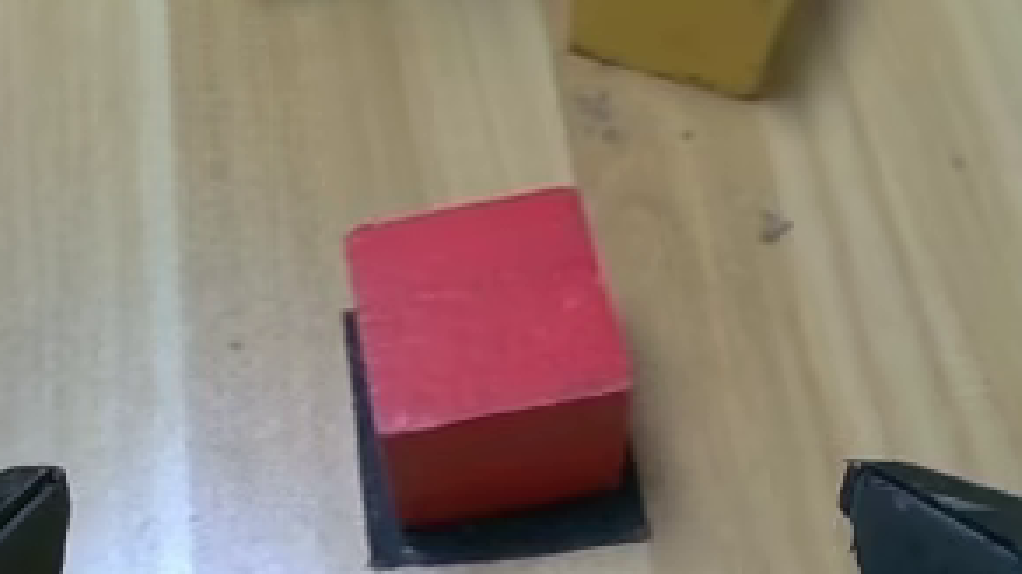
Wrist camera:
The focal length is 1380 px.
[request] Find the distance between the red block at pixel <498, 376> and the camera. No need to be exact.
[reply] Roughly 0.21 m
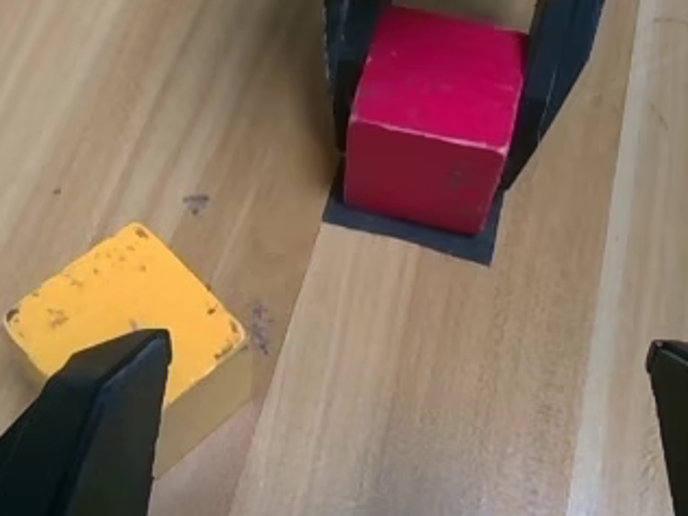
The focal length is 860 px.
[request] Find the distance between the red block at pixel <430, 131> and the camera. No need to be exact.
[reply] Roughly 0.21 m
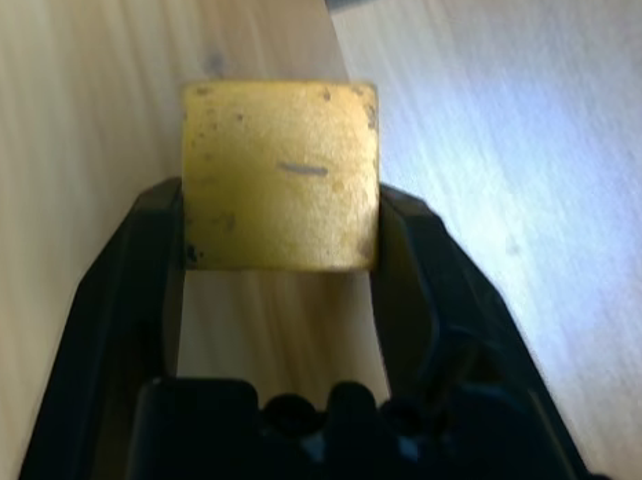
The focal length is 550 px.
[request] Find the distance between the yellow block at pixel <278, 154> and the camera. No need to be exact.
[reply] Roughly 0.11 m
